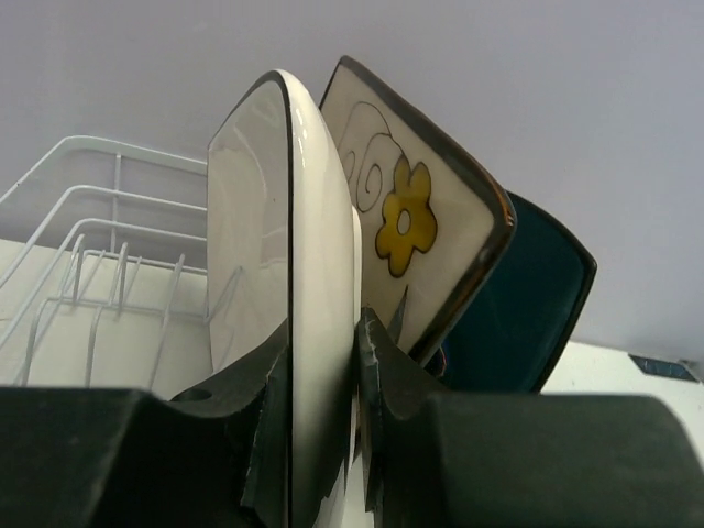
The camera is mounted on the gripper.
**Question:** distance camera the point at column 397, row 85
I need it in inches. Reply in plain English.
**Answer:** The camera is 12.8 inches from the point at column 397, row 85.

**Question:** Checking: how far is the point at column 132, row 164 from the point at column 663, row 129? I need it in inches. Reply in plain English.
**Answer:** Close to 17.8 inches.

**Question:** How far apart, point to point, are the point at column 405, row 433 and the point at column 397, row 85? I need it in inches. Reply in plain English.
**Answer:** Somewhere around 12.7 inches.

